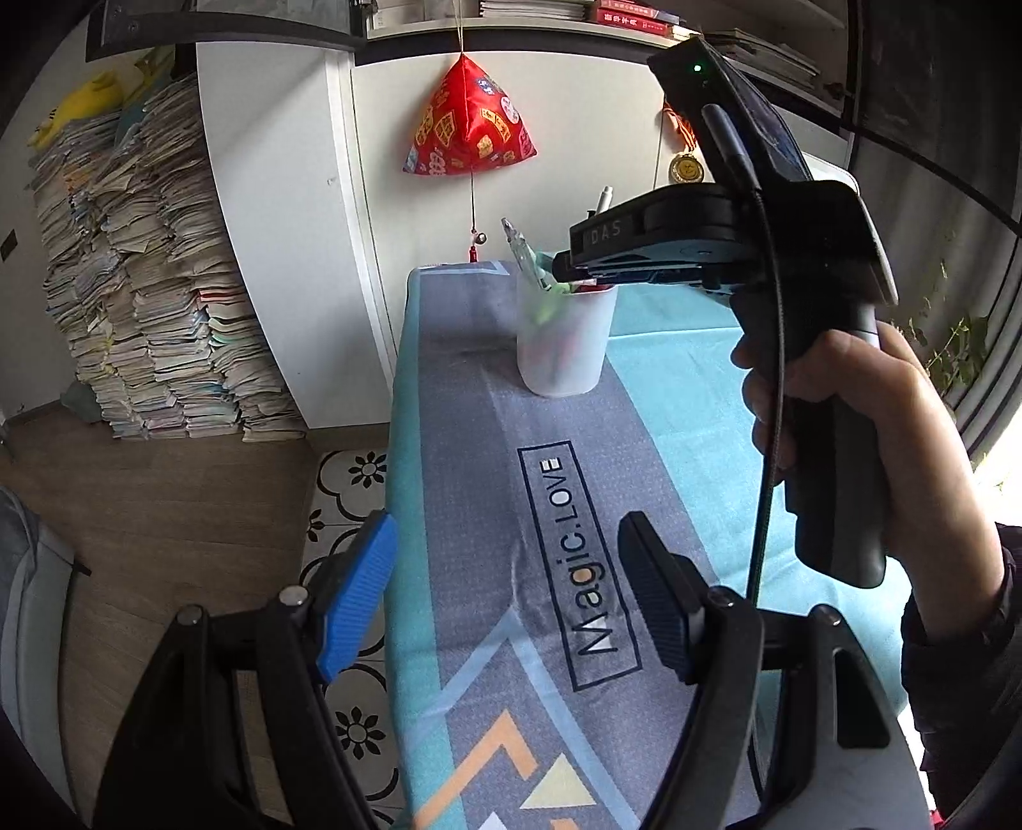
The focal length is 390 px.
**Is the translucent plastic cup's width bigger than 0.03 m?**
Yep.

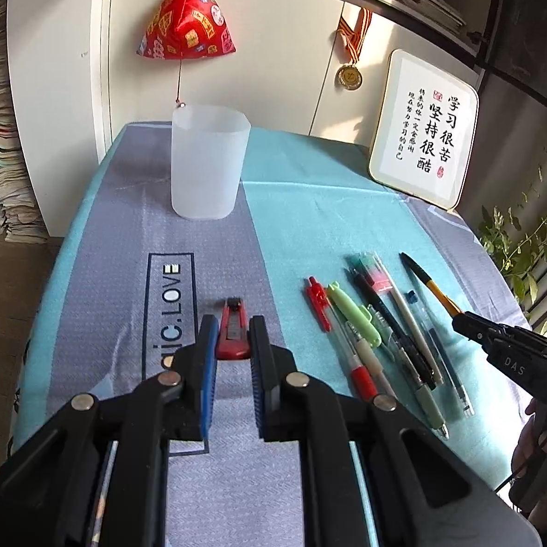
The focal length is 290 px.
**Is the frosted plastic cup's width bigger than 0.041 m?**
Yep.

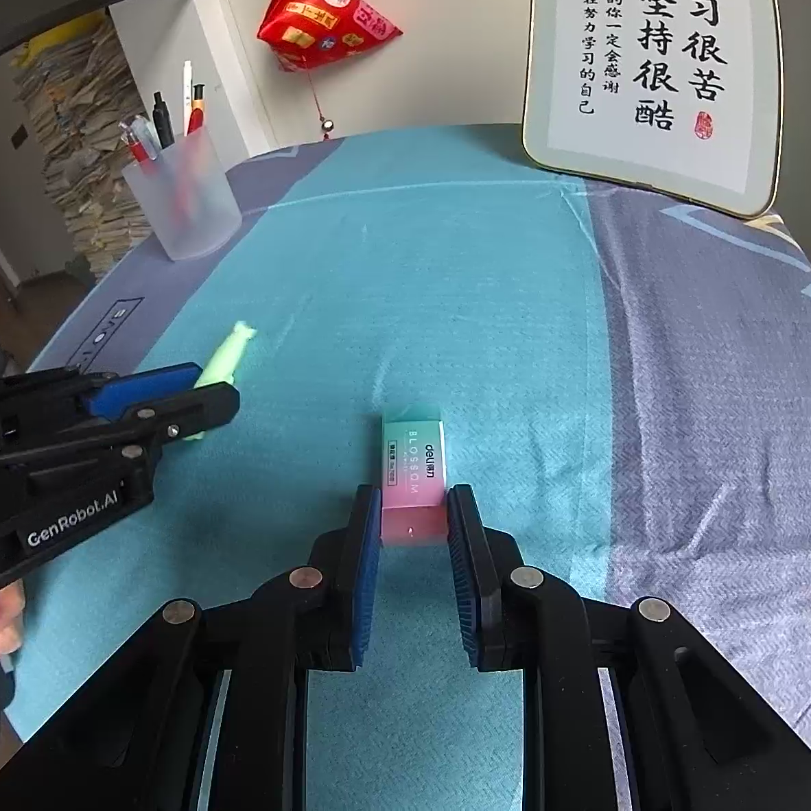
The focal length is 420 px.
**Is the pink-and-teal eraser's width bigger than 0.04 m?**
Nope.

